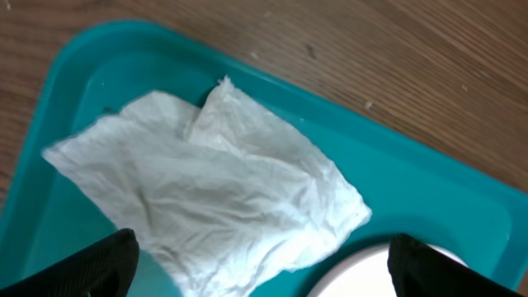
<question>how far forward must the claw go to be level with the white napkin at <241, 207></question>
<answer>7.7cm.</answer>
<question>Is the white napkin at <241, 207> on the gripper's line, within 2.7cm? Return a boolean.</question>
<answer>False</answer>
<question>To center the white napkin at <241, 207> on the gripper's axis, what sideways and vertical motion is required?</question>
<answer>1.5cm left and 4.4cm down.</answer>
